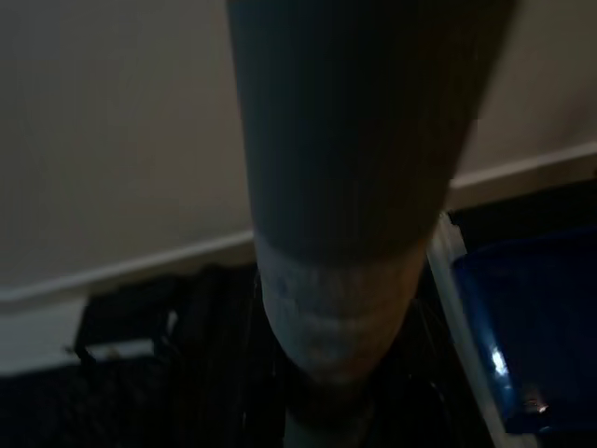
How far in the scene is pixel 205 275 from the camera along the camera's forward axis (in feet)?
2.772

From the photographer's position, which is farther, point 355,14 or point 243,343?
point 243,343

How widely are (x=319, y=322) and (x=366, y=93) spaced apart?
0.033m

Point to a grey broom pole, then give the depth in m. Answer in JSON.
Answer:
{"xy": [345, 233], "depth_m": 0.052}

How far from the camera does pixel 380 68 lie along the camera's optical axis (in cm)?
4.0

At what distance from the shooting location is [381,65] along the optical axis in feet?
0.131

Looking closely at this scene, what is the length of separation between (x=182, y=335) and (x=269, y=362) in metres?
0.795

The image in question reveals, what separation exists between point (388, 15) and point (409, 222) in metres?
0.026

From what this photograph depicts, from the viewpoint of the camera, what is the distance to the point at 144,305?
0.855 metres

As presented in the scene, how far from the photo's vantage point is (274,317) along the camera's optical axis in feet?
0.204

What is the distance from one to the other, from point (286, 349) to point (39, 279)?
102.8 cm

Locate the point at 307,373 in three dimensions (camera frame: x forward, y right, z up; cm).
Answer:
(6.4, 0.2, -2.6)

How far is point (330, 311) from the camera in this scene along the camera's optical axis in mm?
57

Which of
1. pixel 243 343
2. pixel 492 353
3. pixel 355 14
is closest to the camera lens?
pixel 355 14

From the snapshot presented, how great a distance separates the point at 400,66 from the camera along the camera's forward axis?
0.040m

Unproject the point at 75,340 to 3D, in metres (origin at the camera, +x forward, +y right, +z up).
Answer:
(0.891, -0.525, -0.276)

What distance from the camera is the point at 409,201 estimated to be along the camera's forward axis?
0.050m

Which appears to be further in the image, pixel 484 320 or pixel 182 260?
pixel 182 260
